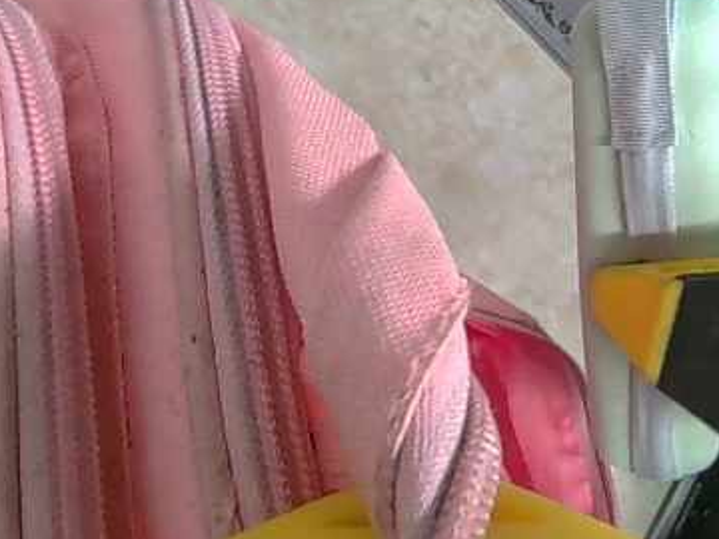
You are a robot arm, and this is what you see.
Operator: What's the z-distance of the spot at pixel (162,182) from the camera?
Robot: Approx. 0.106 metres
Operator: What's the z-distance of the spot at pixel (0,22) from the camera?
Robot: Approx. 0.116 metres
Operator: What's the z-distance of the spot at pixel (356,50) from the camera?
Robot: Approx. 0.562 metres
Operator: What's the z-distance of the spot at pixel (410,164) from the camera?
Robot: Approx. 0.541 metres
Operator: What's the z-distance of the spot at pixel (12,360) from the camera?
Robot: Approx. 0.103 metres
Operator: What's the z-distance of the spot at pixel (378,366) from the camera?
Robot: Approx. 0.072 metres
